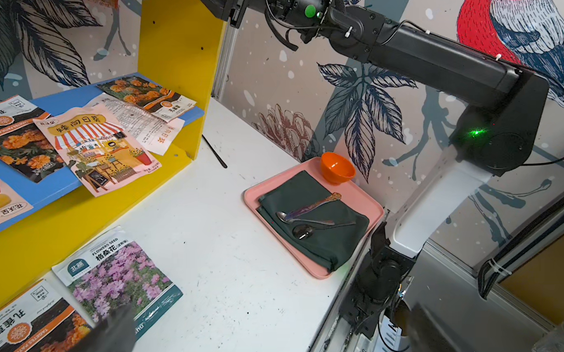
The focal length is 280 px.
How far off is point x=30, y=198 from whoever took this picture? Roughly is fine.
=> ~34 cm.
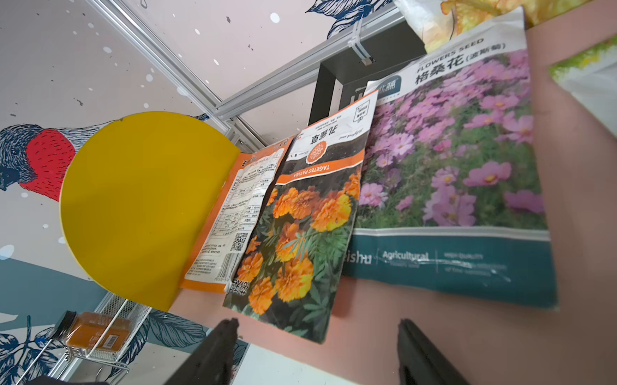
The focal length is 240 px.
How far off is point x=110, y=324 from whoever took this picture? Roughly is fine.
=> ~44 cm.
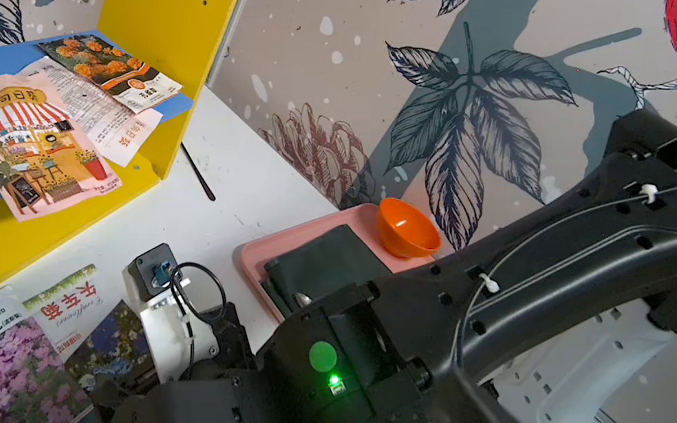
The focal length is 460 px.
How far off is point x=131, y=211 from whoever took this picture? Roughly is fine.
=> ~61 cm.
